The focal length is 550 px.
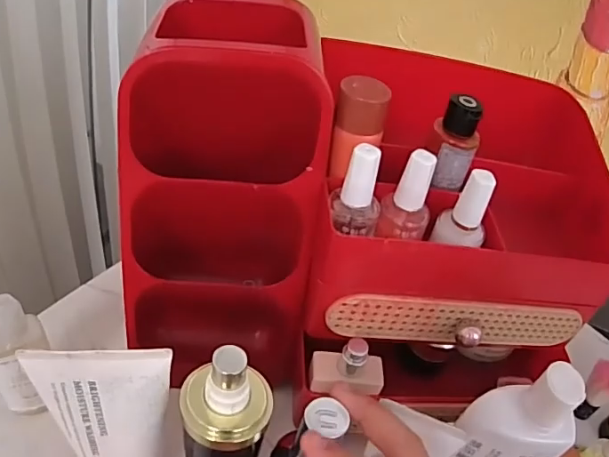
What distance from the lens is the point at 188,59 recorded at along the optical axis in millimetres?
288

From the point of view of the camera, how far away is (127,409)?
0.25 m

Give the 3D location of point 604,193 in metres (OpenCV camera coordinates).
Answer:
(0.229, -0.035, 0.373)

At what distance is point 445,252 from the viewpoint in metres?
0.31

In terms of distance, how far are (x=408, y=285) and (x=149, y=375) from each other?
16.5 centimetres

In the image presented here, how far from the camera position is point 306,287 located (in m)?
0.37

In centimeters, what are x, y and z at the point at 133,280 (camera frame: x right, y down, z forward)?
(-11.4, 3.3, 35.2)

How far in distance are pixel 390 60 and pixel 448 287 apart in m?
0.18

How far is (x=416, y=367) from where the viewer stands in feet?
1.39

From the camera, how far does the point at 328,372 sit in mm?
336

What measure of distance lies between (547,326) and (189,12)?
12.91 inches

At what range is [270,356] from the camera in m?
0.42

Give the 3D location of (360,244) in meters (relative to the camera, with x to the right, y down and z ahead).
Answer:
(0.031, 0.009, 0.307)

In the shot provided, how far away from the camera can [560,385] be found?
0.852ft

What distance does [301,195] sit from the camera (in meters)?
0.33
